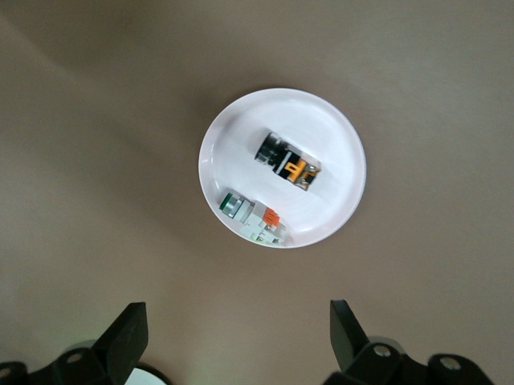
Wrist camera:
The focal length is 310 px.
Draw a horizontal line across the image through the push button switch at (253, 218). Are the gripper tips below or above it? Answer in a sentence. The gripper tips appear below the push button switch at (253, 218) in the image.
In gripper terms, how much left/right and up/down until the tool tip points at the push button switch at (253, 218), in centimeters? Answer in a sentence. The planar move that aligns the end effector with the push button switch at (253, 218) is 0.6 cm to the right and 1.0 cm up.
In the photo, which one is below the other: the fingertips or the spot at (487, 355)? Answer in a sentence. In the photo, the spot at (487, 355) is below the fingertips.
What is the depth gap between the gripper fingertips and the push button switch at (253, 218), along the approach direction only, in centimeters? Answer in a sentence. Moving straight along its axis, the tool tip reaches the level of the push button switch at (253, 218) after 19.2 cm.
